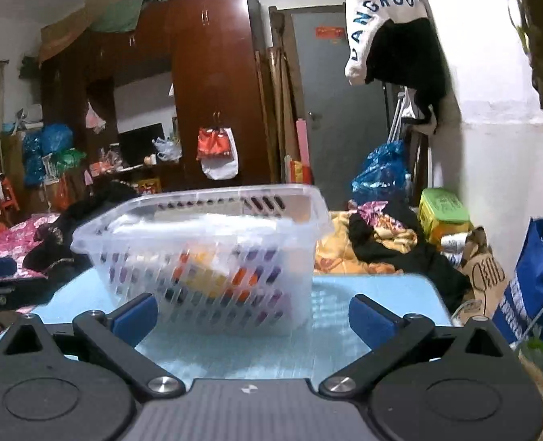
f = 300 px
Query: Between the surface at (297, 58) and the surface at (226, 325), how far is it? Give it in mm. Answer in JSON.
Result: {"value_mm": 2701}
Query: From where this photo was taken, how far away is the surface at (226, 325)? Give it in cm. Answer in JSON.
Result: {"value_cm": 31.2}
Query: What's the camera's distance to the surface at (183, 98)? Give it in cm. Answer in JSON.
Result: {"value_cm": 244.5}
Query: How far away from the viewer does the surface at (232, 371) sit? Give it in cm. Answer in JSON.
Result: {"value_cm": 26.1}
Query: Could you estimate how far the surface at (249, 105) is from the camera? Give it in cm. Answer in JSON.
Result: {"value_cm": 237.5}
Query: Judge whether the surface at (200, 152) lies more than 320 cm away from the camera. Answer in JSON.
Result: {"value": false}
